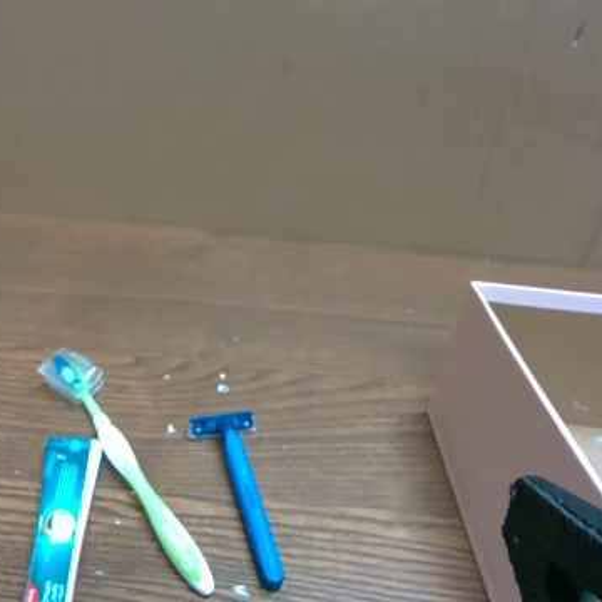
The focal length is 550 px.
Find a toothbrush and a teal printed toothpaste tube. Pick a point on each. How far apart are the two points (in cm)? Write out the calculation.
Toothbrush: at (72, 377), depth ≈ 34.8 cm
Teal printed toothpaste tube: at (72, 452), depth ≈ 30.4 cm
Offset in the image plane ≈ 3.9 cm
Depth offset = 34.8 − 30.4 = 4.4 cm
Straight-line distance = √(offset in the image plane² + depth offset²) = √(3.9² + 4.4²) = 5.9 cm
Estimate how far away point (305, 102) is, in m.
0.543
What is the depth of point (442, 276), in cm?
56.3
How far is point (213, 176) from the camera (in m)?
0.587
